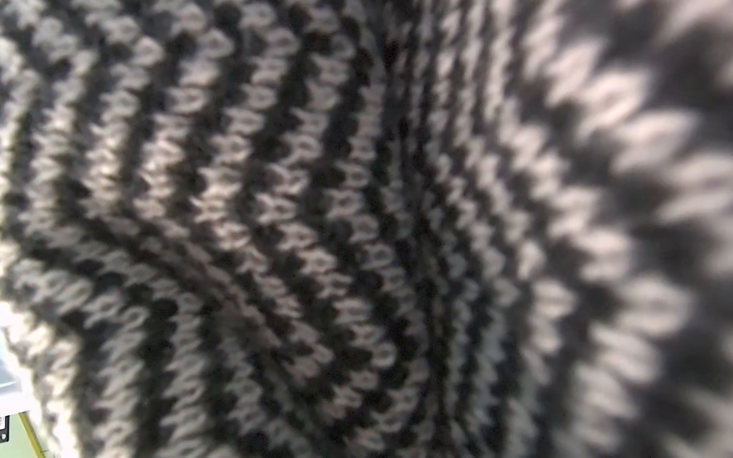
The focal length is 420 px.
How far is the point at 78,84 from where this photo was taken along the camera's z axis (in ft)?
0.18

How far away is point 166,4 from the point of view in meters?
0.06

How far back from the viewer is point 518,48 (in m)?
0.06

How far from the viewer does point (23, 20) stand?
0.177 ft

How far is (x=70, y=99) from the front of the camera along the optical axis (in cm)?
5.4

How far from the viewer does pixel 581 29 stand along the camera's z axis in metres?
0.06
